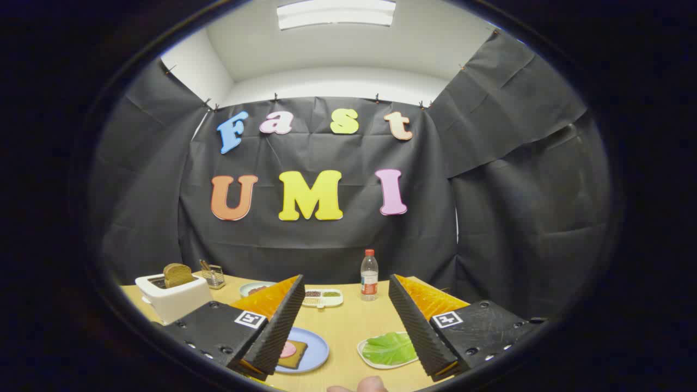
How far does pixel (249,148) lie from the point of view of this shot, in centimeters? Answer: I'd say 95.3 cm.
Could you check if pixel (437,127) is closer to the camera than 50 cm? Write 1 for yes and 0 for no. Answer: 0
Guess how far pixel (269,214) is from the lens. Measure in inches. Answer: Depth: 35.5 in.
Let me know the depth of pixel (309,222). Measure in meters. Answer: Approximately 0.931 m.
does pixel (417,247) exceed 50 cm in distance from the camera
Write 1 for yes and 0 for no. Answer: 1
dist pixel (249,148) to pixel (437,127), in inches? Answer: About 52.3 in, straight-line.
